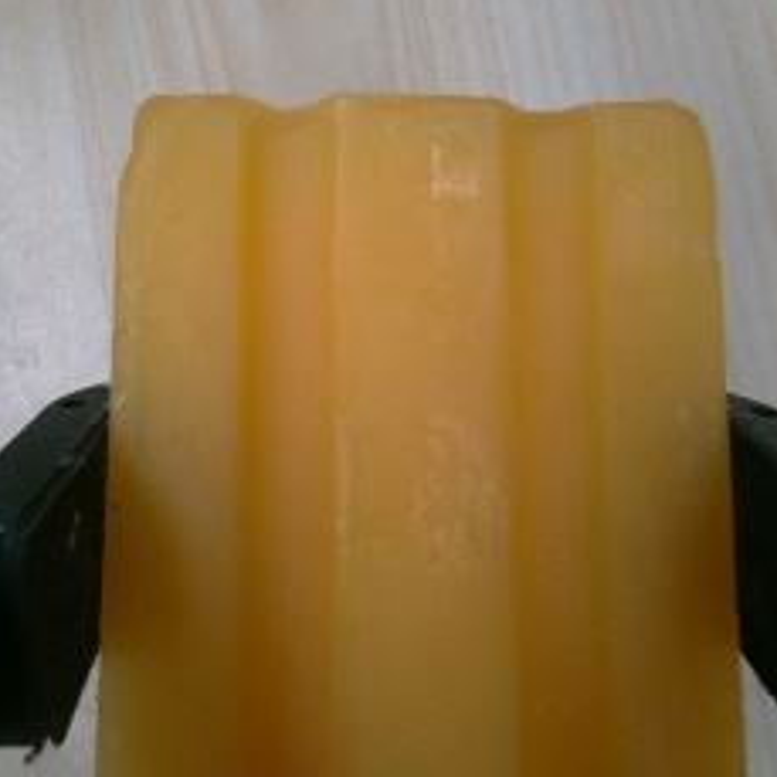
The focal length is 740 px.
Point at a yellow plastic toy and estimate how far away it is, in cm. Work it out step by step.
Position in the image: (422, 456)
Edge pixels: (110, 436), (727, 436)
Apparent span = 727 - 110 = 617 px
Actual span ≈ 6.5 cm
Distance = focal length * actual span / apparent span = 740 * 6.5 / 617 = 7.8 cm
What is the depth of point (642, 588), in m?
0.074
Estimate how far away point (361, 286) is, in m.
0.076
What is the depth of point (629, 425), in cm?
7.5
